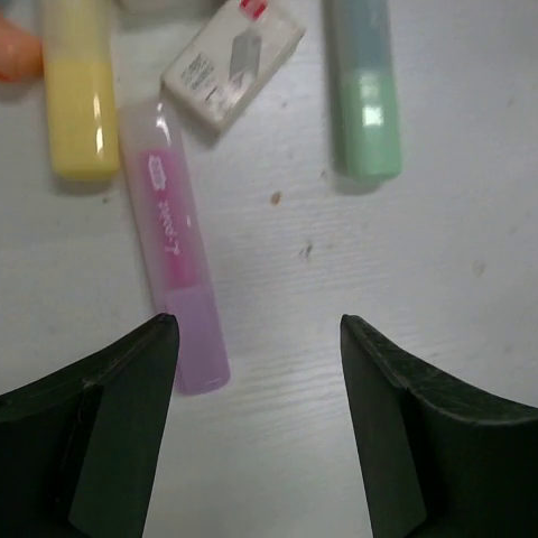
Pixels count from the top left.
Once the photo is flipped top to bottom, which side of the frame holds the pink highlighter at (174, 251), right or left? left
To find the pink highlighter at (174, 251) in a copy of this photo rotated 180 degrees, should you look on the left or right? right
